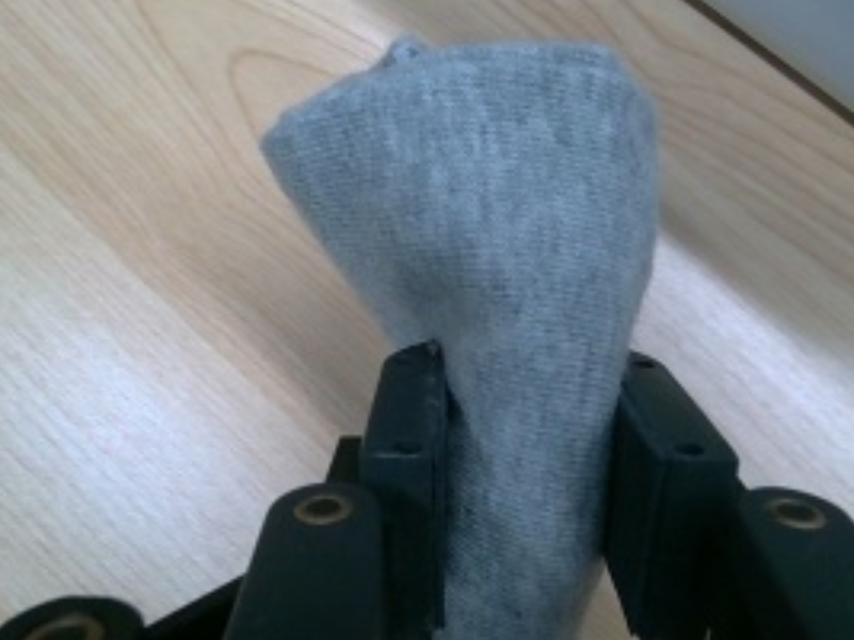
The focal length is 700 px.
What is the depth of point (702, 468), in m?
0.073
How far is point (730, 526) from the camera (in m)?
0.072
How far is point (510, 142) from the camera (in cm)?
7.9
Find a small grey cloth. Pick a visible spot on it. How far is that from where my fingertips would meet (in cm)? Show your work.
Where the fingertips would meet: at (514, 417), depth ≈ 11.2 cm
Small grey cloth: at (462, 161), depth ≈ 7.9 cm
Ahead = object depth - fingertip depth = 7.9 - 11.2 = -3.3 cm
Right of the fingertips ≈ -0.9 cm
Down from the fingertips ≈ -3.1 cm
Straight-line distance = sqrt(ahead^2 + right^2 + down^2) = sqrt((-3.3)^2 + (-0.9)^2 + (-3.1)^2) = 4.6 cm
